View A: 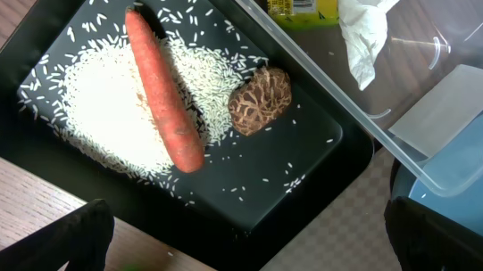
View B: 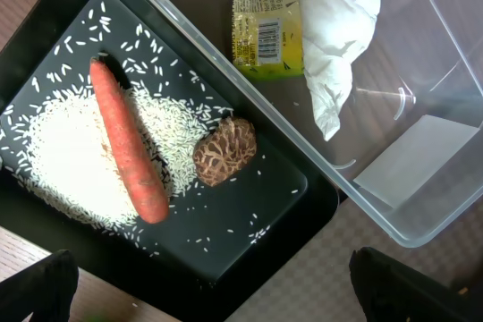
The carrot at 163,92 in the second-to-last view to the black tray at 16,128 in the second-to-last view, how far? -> ~12.3 cm.
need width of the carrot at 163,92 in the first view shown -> ~2.4 cm.
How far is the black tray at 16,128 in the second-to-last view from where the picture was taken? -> ~22.7 cm.
